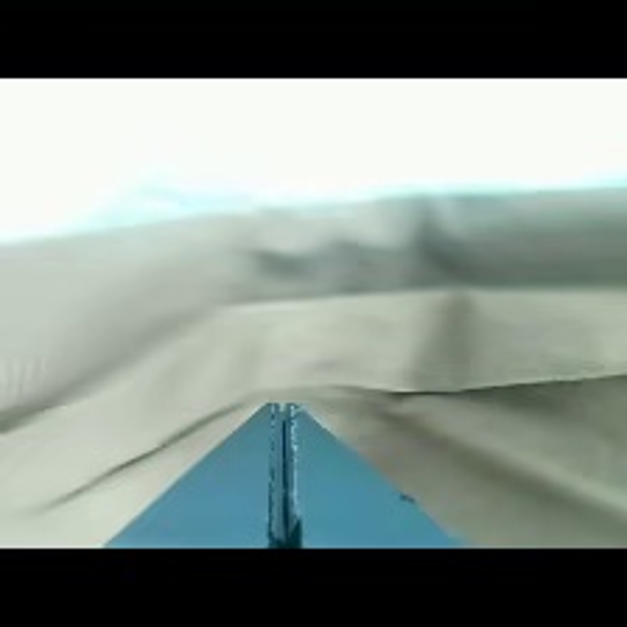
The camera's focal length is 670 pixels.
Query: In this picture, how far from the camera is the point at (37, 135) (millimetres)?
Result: 194 millimetres
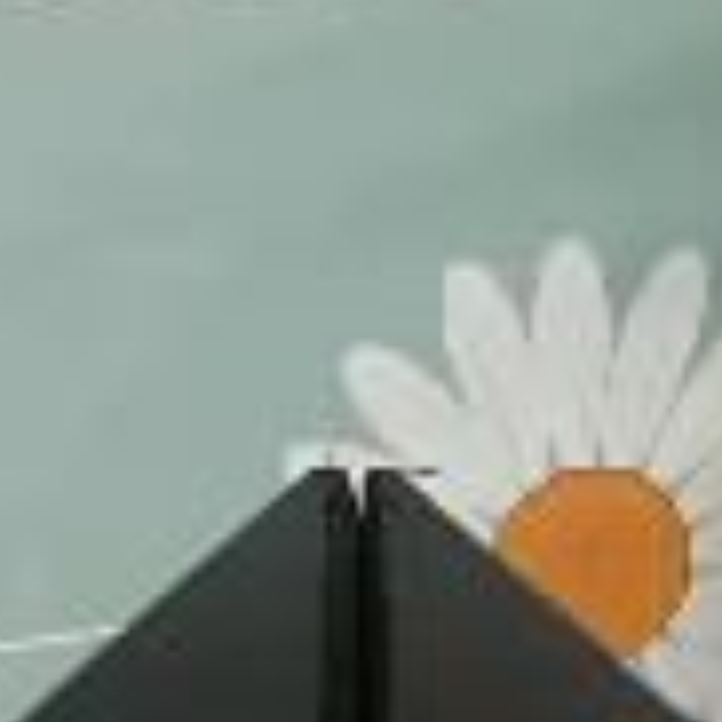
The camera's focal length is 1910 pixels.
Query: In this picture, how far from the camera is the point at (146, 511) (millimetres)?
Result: 327 millimetres
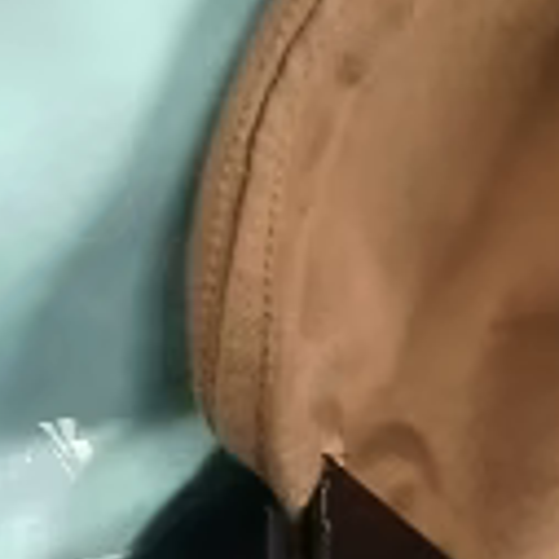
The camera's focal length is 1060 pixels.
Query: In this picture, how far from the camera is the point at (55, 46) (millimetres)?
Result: 120 millimetres
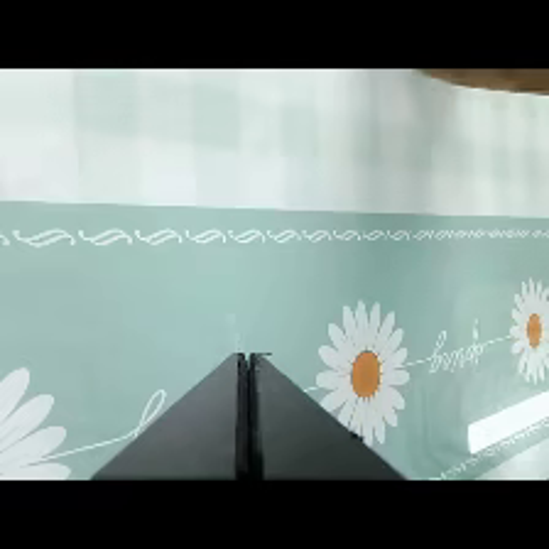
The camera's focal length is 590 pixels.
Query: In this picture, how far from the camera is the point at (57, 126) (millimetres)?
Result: 309 millimetres
